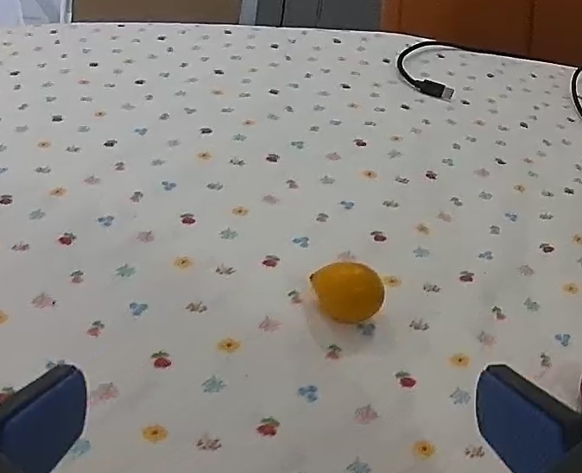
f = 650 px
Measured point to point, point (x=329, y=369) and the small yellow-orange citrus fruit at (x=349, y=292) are 3 cm apart.
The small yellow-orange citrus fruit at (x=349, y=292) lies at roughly 23 cm from the camera.
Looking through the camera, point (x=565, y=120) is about 44 cm away.
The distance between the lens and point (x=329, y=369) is 22 cm.
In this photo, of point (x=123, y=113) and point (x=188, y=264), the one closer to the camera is point (x=188, y=264).
